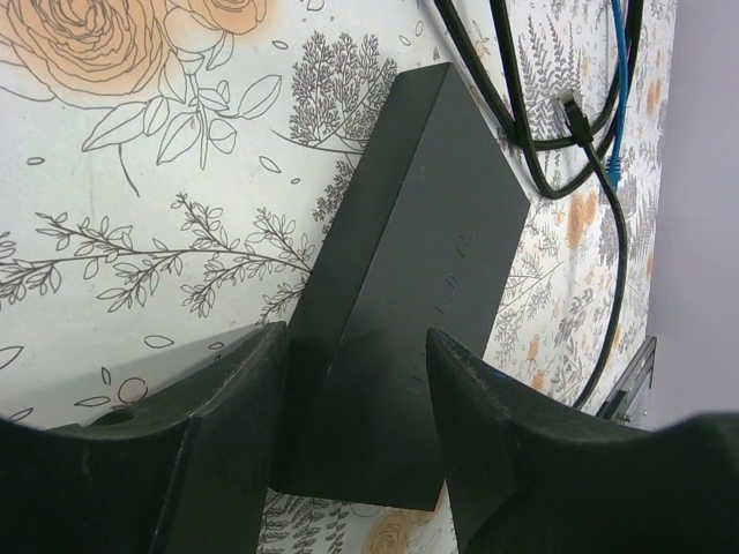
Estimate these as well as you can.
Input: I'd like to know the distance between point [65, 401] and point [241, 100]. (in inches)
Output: approximately 3.6 inches
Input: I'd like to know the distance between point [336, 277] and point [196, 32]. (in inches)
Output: approximately 3.2 inches
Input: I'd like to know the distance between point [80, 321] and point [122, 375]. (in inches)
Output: approximately 0.7 inches
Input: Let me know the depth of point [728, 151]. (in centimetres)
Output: approximately 60.9 centimetres
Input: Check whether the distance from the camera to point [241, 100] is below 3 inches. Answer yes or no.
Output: no
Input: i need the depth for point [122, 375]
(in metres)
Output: approximately 0.117 metres
